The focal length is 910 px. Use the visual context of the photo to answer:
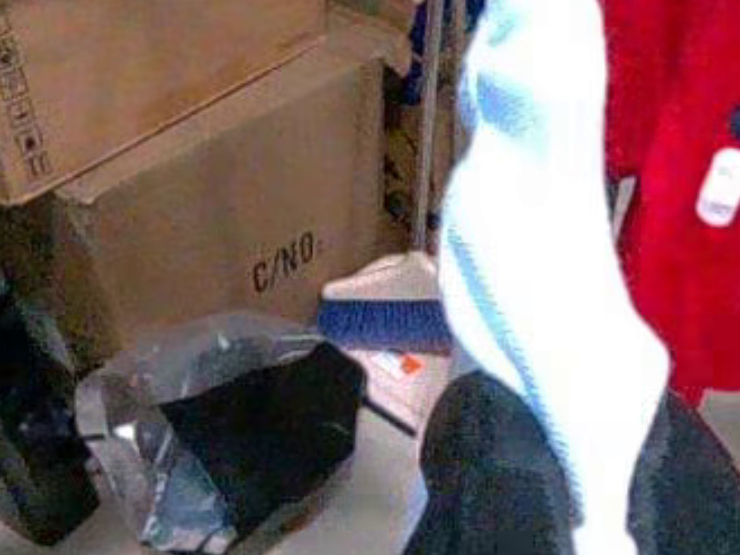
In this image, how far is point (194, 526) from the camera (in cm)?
102.3

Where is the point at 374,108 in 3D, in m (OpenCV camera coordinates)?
(0.006, -0.210, 1.155)

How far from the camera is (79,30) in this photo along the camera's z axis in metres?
0.93

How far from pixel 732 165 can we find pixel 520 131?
50.7 cm

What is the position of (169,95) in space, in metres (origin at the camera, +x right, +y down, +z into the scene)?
(-0.212, -0.194, 1.025)

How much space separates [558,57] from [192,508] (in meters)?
1.00

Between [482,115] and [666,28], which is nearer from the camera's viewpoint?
[482,115]

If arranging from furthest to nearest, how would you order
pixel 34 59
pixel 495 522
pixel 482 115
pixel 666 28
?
pixel 34 59 > pixel 666 28 > pixel 482 115 > pixel 495 522

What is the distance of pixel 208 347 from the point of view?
107.8cm

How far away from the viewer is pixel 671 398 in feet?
0.27

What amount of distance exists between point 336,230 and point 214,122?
234 millimetres

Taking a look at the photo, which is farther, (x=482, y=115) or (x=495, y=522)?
(x=482, y=115)

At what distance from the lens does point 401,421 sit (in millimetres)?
1152

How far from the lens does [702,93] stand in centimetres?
51.9

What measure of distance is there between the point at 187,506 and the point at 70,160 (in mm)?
386

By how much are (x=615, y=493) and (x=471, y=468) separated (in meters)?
0.01

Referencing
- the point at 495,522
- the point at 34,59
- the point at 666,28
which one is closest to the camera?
the point at 495,522

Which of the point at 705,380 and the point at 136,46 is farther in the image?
the point at 136,46

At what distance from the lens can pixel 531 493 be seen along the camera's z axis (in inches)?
2.68

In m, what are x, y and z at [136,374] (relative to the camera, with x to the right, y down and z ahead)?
(-0.257, 0.108, 1.043)

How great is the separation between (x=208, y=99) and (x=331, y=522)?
50.1 cm

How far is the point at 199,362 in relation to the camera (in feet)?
3.47

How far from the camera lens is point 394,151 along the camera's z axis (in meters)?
1.25
